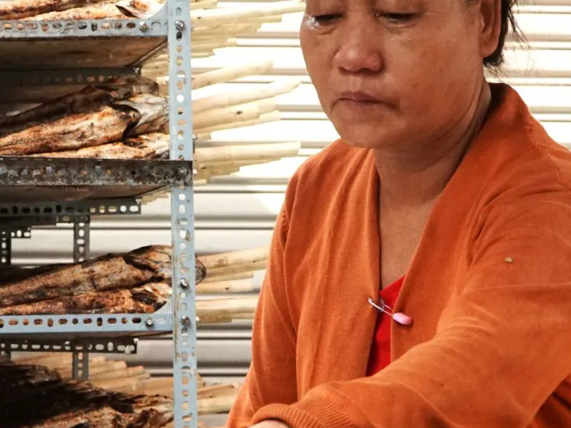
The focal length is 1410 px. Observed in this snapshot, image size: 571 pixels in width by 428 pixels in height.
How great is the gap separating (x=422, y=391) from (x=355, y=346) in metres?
0.57

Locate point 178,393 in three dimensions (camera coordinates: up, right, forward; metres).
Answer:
(-0.56, -0.33, 4.38)

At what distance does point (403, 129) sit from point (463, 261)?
24 cm

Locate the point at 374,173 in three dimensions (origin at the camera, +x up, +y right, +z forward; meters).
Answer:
(0.07, 0.15, 2.51)

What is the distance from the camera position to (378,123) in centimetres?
225

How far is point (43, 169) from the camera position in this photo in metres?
4.22

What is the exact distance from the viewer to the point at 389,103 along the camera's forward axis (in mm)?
2224

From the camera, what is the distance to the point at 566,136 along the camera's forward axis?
6.92m

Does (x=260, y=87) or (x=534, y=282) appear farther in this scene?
(x=260, y=87)

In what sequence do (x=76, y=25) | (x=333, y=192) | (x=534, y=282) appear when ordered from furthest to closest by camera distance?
1. (x=76, y=25)
2. (x=333, y=192)
3. (x=534, y=282)

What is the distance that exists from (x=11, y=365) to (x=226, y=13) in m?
1.52

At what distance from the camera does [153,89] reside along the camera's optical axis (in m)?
4.69

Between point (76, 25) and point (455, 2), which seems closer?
point (455, 2)

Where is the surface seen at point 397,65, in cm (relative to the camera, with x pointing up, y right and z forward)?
(23, 17, 220)

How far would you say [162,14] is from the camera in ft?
14.3

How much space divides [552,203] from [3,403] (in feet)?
9.76

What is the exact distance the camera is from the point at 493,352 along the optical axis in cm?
188

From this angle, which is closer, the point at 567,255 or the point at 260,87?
the point at 567,255

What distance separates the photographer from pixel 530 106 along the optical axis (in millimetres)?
7030

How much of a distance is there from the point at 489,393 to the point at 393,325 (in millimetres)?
424

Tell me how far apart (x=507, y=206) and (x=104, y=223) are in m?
4.30

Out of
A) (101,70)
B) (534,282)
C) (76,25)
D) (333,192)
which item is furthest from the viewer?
(101,70)

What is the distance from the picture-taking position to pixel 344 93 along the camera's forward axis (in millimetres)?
2233
